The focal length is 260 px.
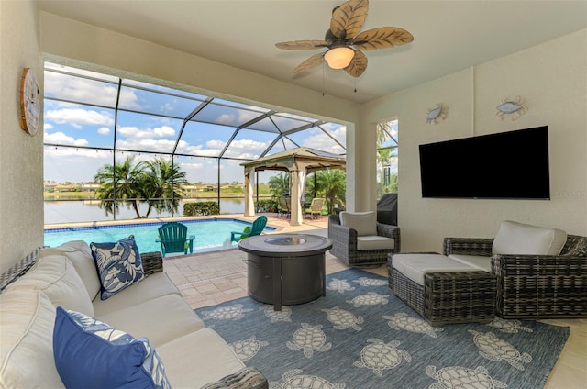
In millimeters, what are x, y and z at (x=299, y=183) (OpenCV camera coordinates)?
(195, -375, 8500)

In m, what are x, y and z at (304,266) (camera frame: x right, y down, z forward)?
(0.11, 0.77, 2.77)

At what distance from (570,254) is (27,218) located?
16.0ft

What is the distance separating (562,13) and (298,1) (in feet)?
8.72

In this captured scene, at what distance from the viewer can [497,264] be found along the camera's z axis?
2.50 m

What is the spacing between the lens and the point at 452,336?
2240mm

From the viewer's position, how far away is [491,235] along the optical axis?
3.60m

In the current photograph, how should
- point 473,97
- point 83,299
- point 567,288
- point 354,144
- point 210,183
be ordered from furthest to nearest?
point 210,183 → point 354,144 → point 473,97 → point 567,288 → point 83,299

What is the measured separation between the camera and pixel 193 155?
32.9ft

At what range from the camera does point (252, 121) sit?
25.1 feet

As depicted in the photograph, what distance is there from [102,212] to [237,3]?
9194 millimetres

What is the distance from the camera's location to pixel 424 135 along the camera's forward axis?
435cm

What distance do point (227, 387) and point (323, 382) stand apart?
1.03m

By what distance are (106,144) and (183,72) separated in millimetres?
6710

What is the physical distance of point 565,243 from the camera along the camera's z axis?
104 inches

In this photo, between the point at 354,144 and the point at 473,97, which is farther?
the point at 354,144

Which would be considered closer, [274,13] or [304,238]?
[274,13]

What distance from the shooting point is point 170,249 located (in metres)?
4.75

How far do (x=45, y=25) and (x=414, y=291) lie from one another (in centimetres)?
456

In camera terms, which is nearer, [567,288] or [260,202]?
[567,288]

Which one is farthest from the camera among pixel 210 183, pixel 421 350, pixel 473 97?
pixel 210 183

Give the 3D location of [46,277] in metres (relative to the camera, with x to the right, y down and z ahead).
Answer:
(-1.25, 0.42, 1.31)

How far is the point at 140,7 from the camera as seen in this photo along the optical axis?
99.1 inches
